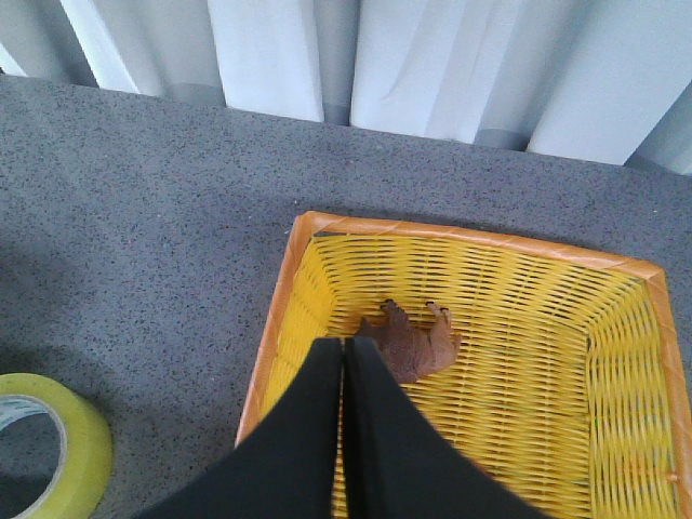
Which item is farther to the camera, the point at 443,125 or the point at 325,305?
the point at 443,125

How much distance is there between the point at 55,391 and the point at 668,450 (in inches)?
16.24

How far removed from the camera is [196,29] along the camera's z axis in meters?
0.490

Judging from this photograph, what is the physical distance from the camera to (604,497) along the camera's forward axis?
1.216ft

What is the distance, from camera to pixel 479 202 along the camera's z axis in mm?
506

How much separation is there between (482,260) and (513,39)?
18.3 centimetres

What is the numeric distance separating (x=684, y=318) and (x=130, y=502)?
466mm

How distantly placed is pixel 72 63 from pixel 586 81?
1.656ft

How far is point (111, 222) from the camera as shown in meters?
0.478

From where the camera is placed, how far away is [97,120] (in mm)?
531

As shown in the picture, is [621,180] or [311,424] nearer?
[311,424]

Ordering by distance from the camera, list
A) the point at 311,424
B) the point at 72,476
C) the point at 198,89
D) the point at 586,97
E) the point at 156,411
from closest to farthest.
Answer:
the point at 311,424 < the point at 72,476 < the point at 156,411 < the point at 586,97 < the point at 198,89

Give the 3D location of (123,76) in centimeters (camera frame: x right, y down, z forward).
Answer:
(-21.5, -16.8, 52.7)

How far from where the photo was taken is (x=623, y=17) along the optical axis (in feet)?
1.268

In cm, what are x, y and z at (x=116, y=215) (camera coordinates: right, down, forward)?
(-20.3, -2.8, 48.1)

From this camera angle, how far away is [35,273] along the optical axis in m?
0.452

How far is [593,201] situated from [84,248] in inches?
18.39

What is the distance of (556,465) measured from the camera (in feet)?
1.272

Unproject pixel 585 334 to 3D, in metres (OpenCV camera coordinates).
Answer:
(0.197, 0.071, 0.435)

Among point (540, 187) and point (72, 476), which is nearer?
point (72, 476)

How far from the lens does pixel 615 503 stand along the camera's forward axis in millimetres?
364

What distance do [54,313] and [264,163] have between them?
22.2cm

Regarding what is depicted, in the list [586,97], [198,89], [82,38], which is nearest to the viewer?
[586,97]
